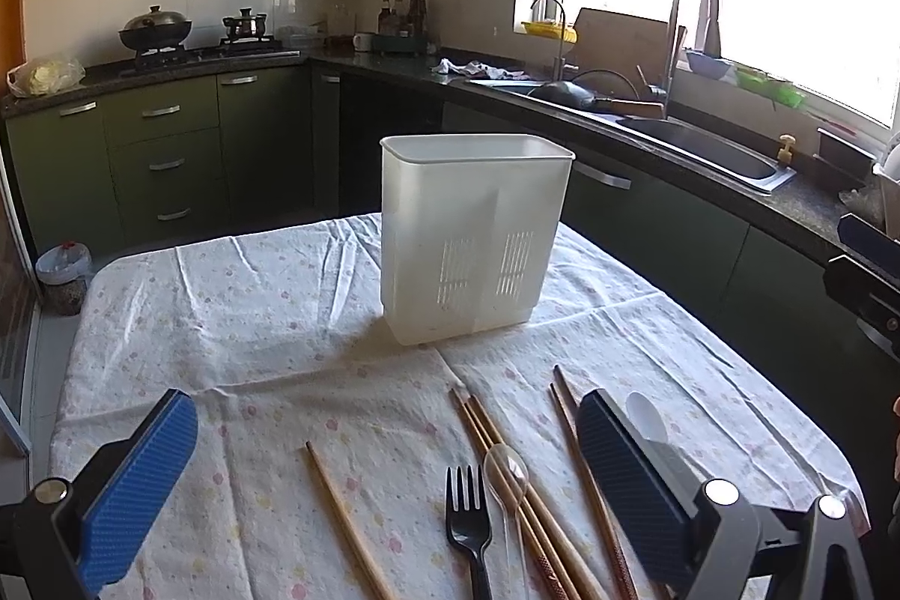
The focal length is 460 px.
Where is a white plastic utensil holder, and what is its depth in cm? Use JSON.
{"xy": [472, 235], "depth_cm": 33.4}
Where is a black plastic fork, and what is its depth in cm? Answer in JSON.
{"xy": [475, 556], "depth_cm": 21.4}
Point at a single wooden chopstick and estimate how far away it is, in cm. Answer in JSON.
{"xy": [384, 594], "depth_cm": 19.6}
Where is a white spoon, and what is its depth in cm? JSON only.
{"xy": [645, 415], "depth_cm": 29.7}
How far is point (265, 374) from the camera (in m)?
0.34
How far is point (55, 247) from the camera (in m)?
1.52
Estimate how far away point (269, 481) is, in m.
0.26
